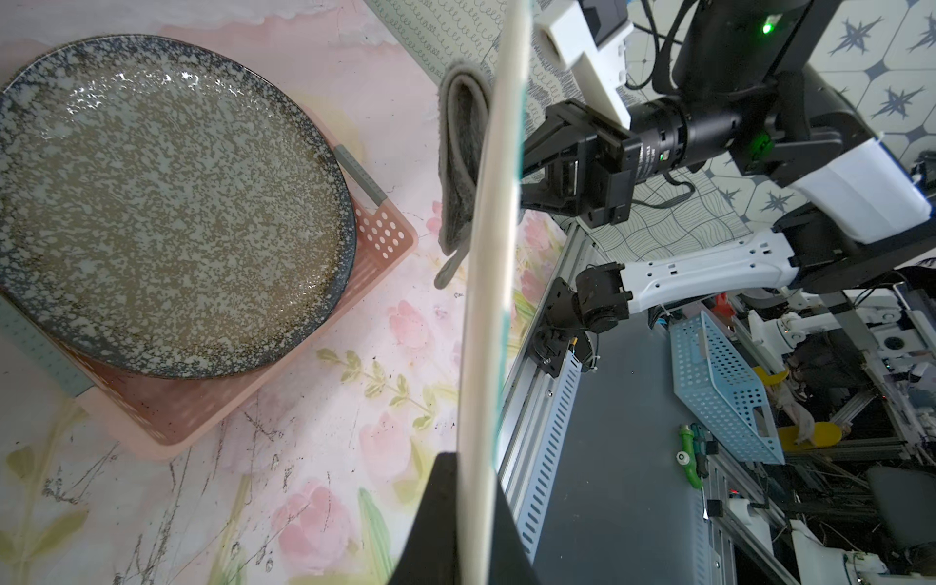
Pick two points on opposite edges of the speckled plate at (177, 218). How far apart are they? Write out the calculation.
Real size ≈ 26.4 cm
Opposite edges: (177, 41), (177, 378)
Size in pixels = 378 - 41 = 337 px
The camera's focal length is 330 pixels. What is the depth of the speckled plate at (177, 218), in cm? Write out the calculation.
Distance from the camera = focal length * real size / size in pixels = 330 * 26.4 / 337 = 25.9 cm
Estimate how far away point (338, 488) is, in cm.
32.6
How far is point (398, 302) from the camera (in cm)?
44.4
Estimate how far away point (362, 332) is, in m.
0.402
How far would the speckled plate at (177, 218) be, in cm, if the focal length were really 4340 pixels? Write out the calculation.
Distance from the camera = focal length * real size / size in pixels = 4340 * 26.4 / 337 = 340.0 cm
